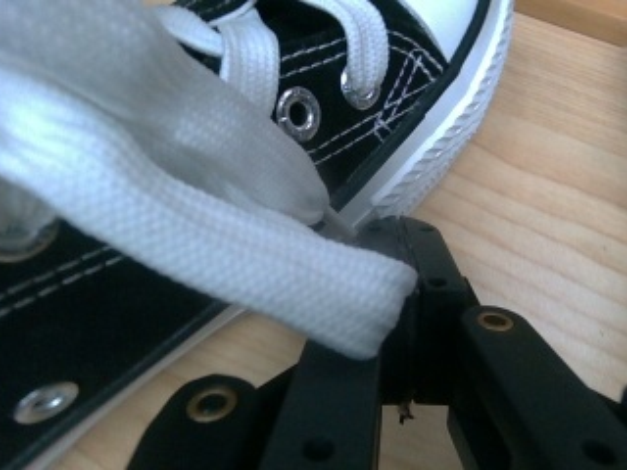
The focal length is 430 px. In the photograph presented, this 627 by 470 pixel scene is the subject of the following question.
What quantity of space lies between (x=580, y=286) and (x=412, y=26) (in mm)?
86

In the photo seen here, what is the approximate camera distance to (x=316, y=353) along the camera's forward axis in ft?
0.215

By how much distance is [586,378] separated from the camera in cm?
10.4

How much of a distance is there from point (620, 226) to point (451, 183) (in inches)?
2.07

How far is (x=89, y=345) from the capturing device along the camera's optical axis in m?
0.074

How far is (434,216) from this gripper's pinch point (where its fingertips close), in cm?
2.5

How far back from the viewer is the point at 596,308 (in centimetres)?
11.1

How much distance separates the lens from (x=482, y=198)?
0.127 m

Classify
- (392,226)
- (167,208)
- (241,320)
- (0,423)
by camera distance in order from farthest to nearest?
1. (241,320)
2. (392,226)
3. (0,423)
4. (167,208)

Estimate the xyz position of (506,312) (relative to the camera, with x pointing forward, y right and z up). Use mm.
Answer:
(73, 34, -14)

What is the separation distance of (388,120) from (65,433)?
0.315 feet

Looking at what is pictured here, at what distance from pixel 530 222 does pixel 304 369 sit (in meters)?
0.093

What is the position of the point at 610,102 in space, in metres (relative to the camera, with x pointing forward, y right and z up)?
(0.139, 0.104, 0.046)

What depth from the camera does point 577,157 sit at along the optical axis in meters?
0.131

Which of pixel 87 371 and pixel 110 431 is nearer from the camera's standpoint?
pixel 87 371

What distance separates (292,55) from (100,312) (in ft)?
0.199

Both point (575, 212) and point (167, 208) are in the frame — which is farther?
point (575, 212)

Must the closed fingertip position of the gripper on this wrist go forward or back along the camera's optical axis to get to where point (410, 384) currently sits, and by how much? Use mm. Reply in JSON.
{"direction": "back", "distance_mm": 31}

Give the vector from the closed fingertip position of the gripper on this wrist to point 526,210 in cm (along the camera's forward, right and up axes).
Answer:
(1.3, 4.5, 1.4)

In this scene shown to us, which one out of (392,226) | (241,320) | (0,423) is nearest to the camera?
(0,423)

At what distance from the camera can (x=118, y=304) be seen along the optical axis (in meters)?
0.075

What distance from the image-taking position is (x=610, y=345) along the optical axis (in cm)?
10.7

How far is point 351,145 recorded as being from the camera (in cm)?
10.4

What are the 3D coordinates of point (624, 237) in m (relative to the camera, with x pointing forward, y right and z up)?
(0.119, 0.093, -0.001)

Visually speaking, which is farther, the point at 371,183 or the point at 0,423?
the point at 371,183

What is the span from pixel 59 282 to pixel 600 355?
0.123m

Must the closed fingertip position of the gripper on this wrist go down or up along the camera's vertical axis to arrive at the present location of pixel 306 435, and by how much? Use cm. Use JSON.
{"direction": "down", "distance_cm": 1.8}
